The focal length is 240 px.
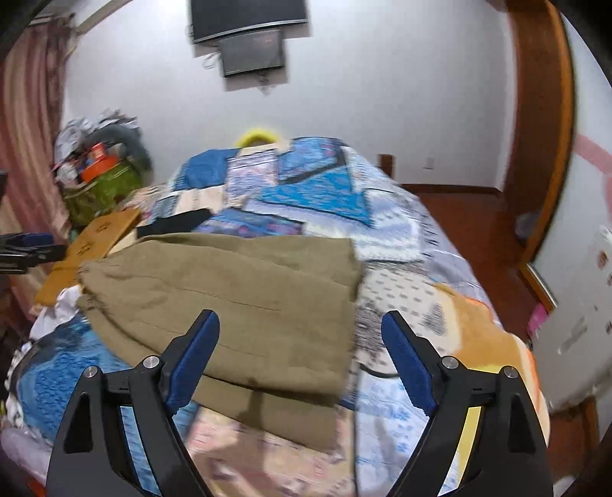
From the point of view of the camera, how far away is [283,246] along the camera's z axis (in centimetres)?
38.3

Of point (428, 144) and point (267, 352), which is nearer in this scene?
point (267, 352)

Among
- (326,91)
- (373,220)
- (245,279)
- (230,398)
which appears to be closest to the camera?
(230,398)

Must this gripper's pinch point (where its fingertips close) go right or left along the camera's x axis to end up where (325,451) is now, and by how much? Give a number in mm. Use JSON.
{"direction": "right", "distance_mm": 20}

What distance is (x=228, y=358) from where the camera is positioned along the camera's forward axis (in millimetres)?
178

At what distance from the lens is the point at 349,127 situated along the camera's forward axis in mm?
1410

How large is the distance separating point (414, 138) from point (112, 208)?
2.187 meters

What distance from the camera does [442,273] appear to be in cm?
37.6

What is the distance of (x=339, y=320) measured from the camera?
0.706 feet

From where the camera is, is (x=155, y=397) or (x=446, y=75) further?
(x=446, y=75)

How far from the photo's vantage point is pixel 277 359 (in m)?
0.181

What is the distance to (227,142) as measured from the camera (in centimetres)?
145.5

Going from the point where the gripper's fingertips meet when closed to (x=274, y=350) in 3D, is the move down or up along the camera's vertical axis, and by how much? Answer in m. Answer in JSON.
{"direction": "down", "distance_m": 0.046}

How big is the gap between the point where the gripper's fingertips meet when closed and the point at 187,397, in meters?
0.078

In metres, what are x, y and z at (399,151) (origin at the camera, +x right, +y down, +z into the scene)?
(0.737, -0.747, 1.507)

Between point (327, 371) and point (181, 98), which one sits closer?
point (327, 371)

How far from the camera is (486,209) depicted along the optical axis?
147.7cm

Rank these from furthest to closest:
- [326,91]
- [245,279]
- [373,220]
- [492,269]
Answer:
1. [326,91]
2. [492,269]
3. [373,220]
4. [245,279]

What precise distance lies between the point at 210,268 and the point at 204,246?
6.6cm

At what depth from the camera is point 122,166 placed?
1278mm

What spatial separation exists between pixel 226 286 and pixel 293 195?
31.7cm

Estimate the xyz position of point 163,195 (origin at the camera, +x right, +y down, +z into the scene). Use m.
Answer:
(-0.474, -0.203, 0.715)

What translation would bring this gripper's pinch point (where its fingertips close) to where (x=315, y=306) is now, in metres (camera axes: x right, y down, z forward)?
(0.014, 0.014, 0.094)

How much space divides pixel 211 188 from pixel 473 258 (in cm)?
137.7

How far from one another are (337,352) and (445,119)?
1882 mm

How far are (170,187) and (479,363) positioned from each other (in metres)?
0.946

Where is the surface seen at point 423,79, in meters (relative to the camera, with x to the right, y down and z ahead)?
(0.858, -1.206, 1.133)
